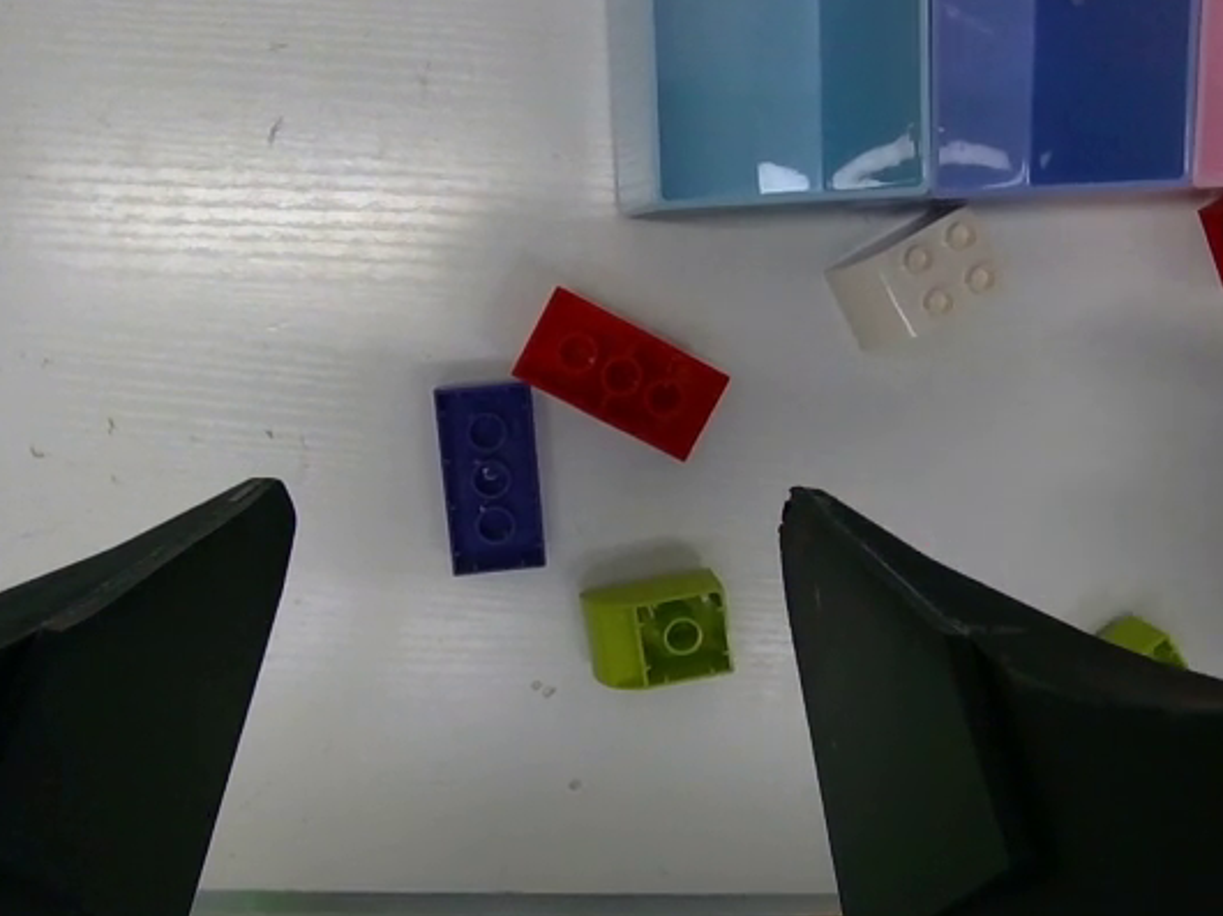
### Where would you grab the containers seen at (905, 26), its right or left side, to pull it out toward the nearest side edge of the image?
Right

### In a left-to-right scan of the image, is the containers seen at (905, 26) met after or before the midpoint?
After

